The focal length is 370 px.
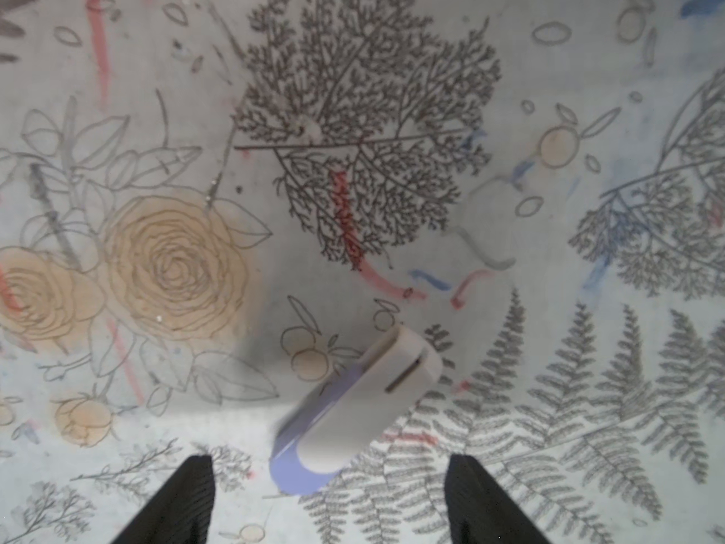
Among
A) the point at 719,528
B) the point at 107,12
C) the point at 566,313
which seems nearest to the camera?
the point at 107,12

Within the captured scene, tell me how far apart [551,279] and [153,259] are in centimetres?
10.4

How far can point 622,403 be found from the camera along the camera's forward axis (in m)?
0.118

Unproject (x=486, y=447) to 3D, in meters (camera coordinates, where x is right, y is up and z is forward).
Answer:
(0.038, -0.050, 0.121)

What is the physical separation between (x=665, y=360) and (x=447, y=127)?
8.8cm

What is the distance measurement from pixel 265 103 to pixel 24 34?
5.4cm

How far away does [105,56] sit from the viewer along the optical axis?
7.7 cm

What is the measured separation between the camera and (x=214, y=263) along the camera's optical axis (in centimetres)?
9.5

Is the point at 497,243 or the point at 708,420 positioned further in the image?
the point at 708,420

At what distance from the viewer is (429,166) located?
9.1cm

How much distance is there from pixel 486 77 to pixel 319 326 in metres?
0.070

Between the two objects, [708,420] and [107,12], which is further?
[708,420]

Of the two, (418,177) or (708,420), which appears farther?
(708,420)

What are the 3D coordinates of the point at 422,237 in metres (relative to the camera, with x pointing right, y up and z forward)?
(0.015, 0.008, 0.097)

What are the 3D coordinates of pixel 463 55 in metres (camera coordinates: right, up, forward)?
(0.022, 0.044, 0.083)

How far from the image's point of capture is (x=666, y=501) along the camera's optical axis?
0.436 ft

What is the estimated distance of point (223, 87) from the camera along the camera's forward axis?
81mm

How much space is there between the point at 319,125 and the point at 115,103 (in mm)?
47

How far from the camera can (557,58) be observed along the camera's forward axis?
0.279 feet

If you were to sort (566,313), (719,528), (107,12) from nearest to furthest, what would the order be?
(107,12)
(566,313)
(719,528)

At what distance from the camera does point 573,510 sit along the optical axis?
132 millimetres

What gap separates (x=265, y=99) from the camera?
8.3cm

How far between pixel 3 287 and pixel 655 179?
0.169 m
